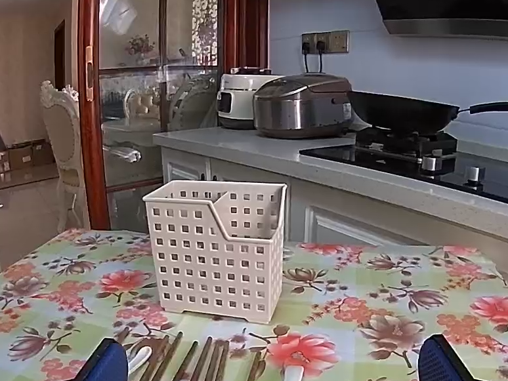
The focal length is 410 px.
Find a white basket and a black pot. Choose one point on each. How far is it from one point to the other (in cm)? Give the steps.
White basket: pixel (217, 237), depth: about 43.5 cm
Black pot: pixel (403, 115), depth: about 91.0 cm
Difference across the image: about 47.2 cm
Depth difference = 91.0 - 43.5 = 47.5 cm
Straight-line distance = sqrt(difference across the image^2 + depth difference^2) = sqrt(47.2^2 + 47.5^2) = 67.0 cm
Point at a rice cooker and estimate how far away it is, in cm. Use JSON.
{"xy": [239, 86], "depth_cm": 149.5}
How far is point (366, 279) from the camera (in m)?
0.57
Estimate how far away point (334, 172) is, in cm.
84.5
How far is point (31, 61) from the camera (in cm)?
473.6
